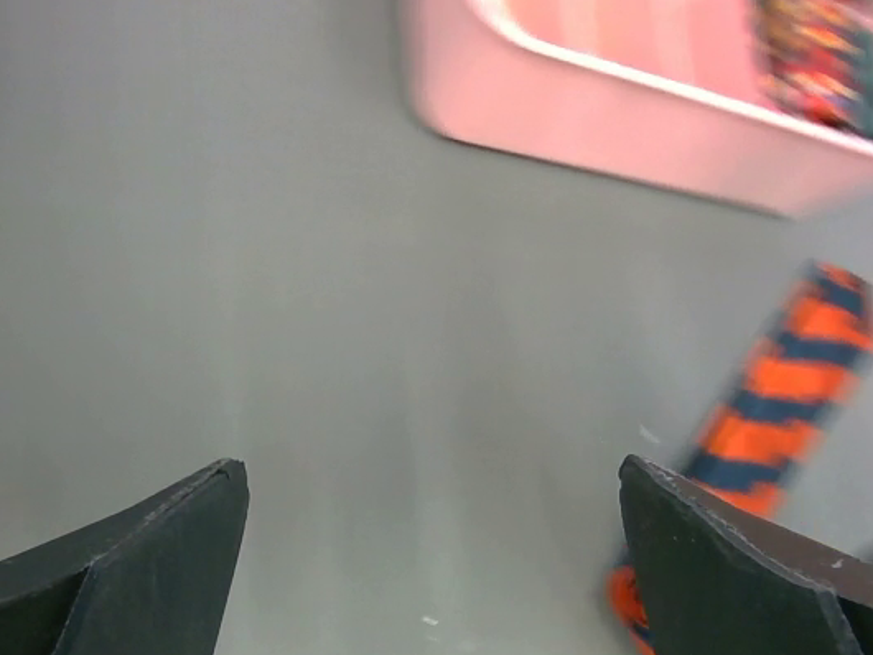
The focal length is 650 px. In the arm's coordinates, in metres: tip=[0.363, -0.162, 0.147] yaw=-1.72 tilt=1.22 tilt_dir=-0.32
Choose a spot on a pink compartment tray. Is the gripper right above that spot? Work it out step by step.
Pink compartment tray: pixel (636, 86)
Spot straight below the gripper: (301, 526)
Offset right in the picture ≈ 0.119 m
Offset up in the picture ≈ 0.192 m
Picture right, in the arm's axes = (cos(yaw), sin(yaw)) = (cos(-1.72), sin(-1.72)) = (-0.149, -0.989)
Picture up, in the arm's axes = (-sin(yaw), cos(yaw)) = (0.989, -0.149)
Move = offset right × picture right + offset up × picture up = 0.119 × (-0.149, -0.989) + 0.192 × (0.989, -0.149) = (0.172, -0.146) m
New position = tip + move = (0.363, -0.162) + (0.172, -0.146) = (0.535, -0.308) m
Distance to move = √(0.172² + (-0.146)²) = 0.226 m
Lined up (within 0.02 m)? 0.226 ≥ 0.02, so no
